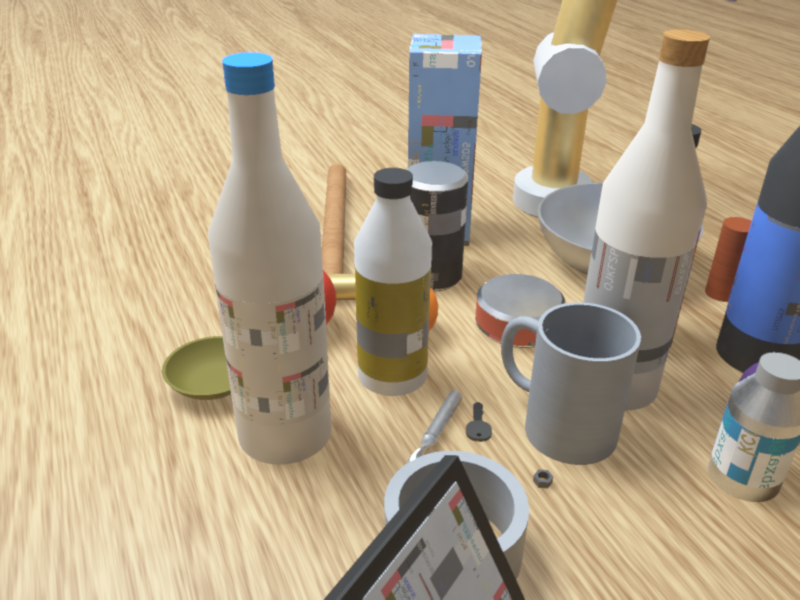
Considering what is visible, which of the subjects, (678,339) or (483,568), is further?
(678,339)

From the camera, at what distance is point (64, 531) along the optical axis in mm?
537

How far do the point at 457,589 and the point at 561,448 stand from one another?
273mm

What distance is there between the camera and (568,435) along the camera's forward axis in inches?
22.84

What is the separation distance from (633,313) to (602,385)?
0.250 feet

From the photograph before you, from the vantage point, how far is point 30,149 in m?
1.11

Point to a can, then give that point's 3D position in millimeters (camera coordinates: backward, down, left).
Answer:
(514, 303), at (-721, 3, -108)

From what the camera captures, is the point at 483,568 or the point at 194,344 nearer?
the point at 483,568

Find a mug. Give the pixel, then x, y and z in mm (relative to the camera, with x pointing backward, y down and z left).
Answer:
[575,385], at (-554, 62, -127)

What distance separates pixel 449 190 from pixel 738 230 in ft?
0.94

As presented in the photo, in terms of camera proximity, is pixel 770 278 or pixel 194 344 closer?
pixel 770 278

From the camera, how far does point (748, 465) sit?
0.55 meters

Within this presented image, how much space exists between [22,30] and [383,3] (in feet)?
2.76

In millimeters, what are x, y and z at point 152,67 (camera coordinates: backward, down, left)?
(-1457, -444, 473)

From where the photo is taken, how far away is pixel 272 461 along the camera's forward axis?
0.59m

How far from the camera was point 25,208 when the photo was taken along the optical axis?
3.136ft

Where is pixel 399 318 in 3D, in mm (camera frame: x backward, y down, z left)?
(-617, 15, 0)

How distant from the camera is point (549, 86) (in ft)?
2.81

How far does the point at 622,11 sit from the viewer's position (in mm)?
1875
